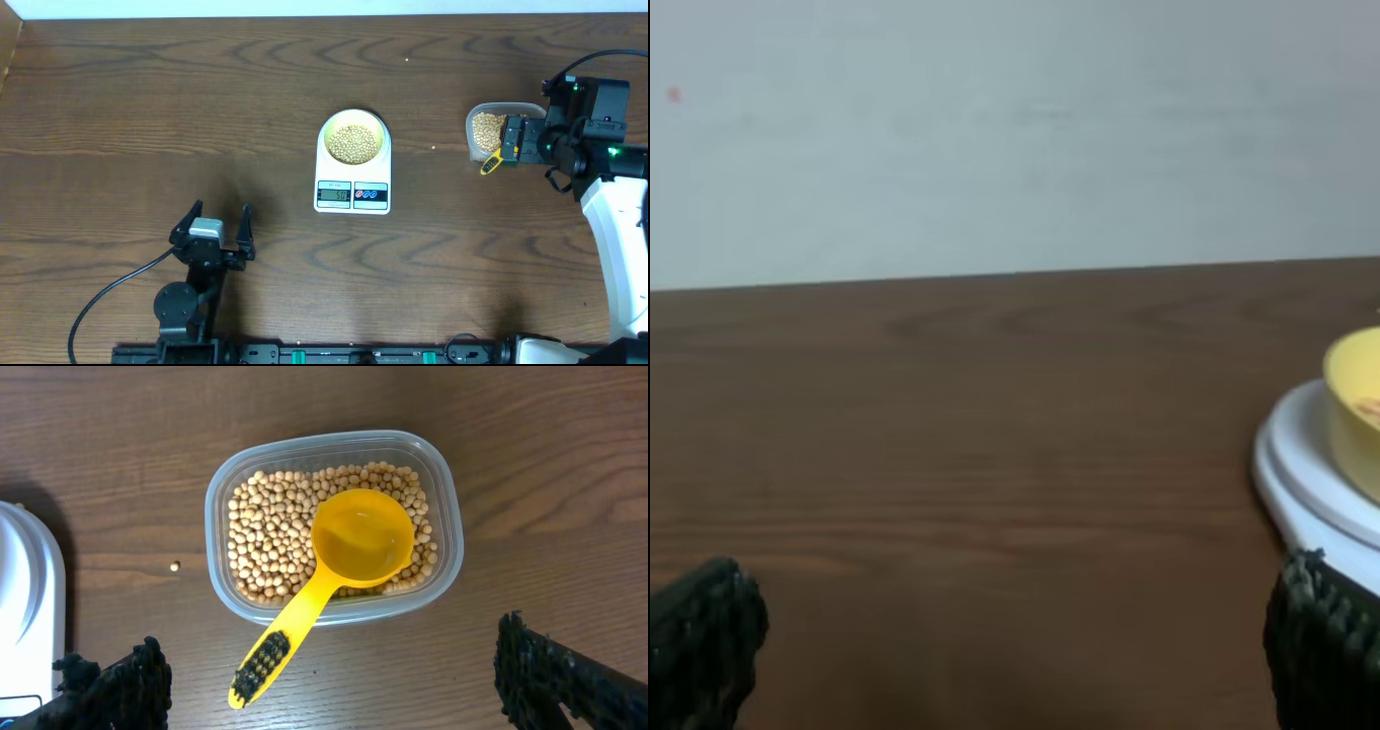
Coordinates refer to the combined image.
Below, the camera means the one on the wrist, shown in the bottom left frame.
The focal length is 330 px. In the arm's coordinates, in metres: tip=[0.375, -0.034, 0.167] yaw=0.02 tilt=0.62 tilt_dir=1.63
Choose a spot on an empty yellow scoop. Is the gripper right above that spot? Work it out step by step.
Empty yellow scoop: at (360, 538)
Spot straight below the gripper: (329, 631)
Offset right in the picture ~ 0.022 m
Offset up in the picture ~ 0.064 m
Picture right, in the arm's axes = (cos(yaw), sin(yaw)) = (cos(0.02), sin(0.02)) = (1.000, 0.020)
Picture up, in the arm's axes = (-sin(yaw), cos(yaw)) = (-0.020, 1.000)
Move = offset right * picture right + offset up * picture up = 0.022 * (1.000, 0.020) + 0.064 * (-0.020, 1.000) = (0.021, 0.064) m
Target = tip + move = (0.375, -0.034) + (0.021, 0.064) = (0.396, 0.030) m
Distance to move = sqrt(0.021**2 + 0.064**2) = 0.067 m
Lined up (within 0.02 m)? 0.067 >= 0.02, so no
